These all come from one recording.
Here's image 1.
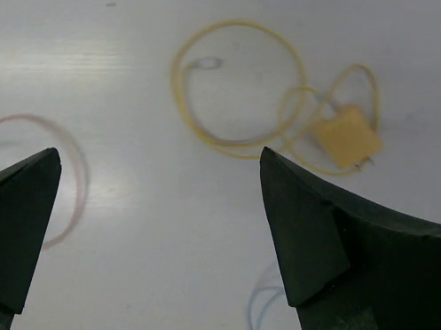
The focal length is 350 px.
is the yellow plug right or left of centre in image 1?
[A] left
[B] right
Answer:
[B] right
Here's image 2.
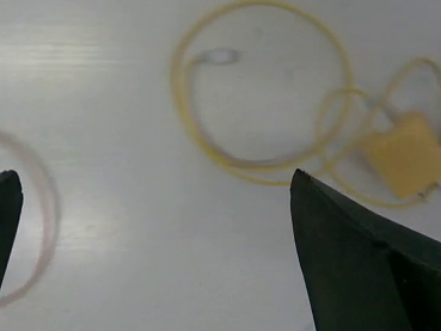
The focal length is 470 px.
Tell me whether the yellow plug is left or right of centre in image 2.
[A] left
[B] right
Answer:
[B] right
